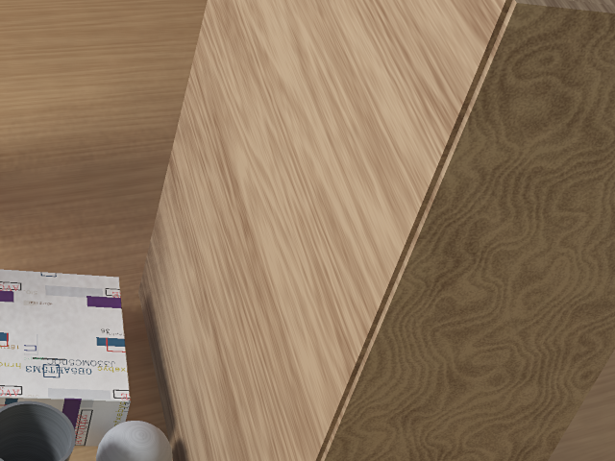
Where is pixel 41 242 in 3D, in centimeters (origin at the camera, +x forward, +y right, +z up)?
(129.0, -28.3, -1.3)

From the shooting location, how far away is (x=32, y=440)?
1013 millimetres

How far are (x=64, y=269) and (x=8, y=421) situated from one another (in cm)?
30.1

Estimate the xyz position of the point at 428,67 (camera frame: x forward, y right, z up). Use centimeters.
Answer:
(64.2, 6.4, 8.6)

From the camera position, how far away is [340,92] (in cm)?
75.7

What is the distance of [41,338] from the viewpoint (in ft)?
3.607

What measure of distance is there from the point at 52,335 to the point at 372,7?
1.731 feet

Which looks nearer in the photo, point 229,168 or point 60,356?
point 229,168

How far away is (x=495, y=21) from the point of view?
1.888 feet

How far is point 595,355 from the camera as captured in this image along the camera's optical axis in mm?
769

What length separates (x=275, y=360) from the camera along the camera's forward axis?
85.7 centimetres

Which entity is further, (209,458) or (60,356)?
(60,356)

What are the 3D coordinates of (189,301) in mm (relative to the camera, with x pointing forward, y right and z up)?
(1077, -105, -63)

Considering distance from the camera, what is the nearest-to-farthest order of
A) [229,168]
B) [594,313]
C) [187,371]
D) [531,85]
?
[531,85], [594,313], [229,168], [187,371]

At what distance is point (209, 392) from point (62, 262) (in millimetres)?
334

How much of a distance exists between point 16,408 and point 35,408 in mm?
15

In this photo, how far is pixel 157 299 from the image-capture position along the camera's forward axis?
3.911 feet

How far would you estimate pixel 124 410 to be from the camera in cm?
107.8

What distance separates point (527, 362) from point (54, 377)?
0.479 metres

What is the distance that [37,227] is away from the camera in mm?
1306

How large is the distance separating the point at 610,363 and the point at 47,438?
67.5 cm

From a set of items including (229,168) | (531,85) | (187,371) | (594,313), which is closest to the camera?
(531,85)
